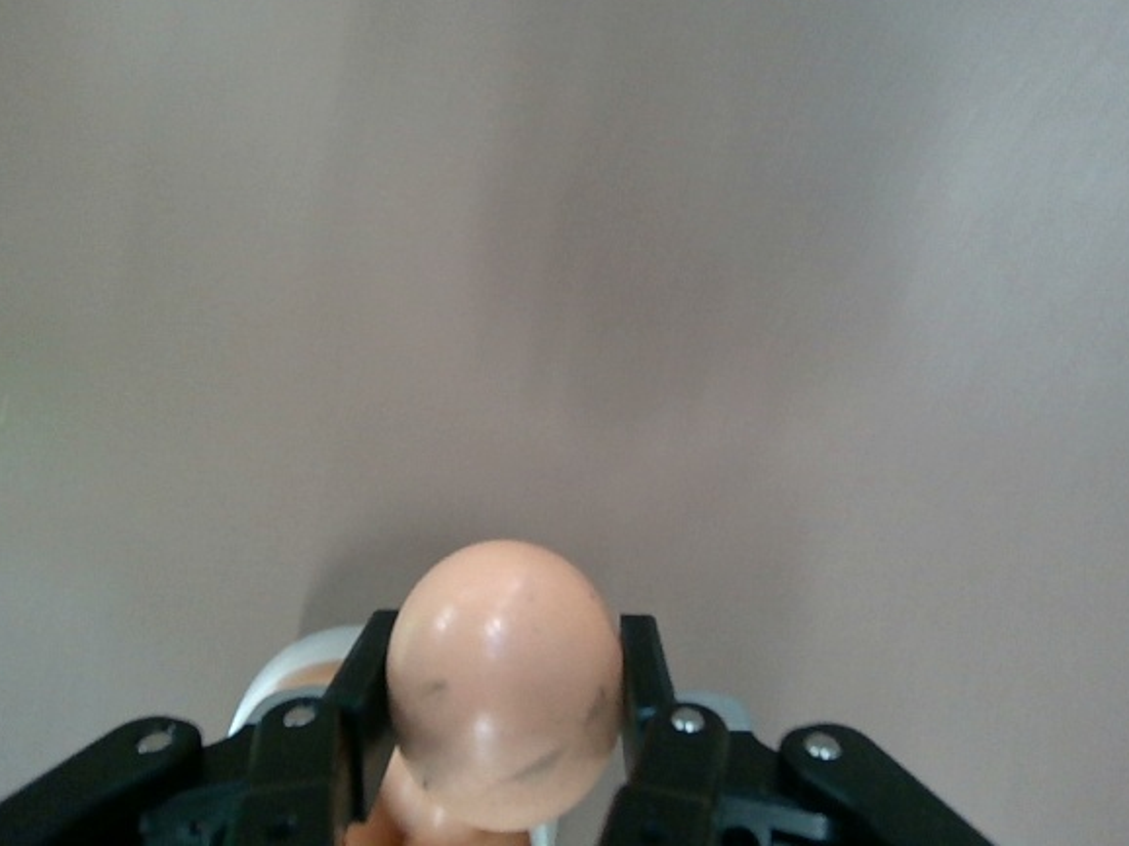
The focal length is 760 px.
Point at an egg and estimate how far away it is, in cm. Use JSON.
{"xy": [504, 669], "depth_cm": 12.5}
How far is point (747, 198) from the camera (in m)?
0.244
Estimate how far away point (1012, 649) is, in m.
0.214
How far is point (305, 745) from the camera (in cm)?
10.9
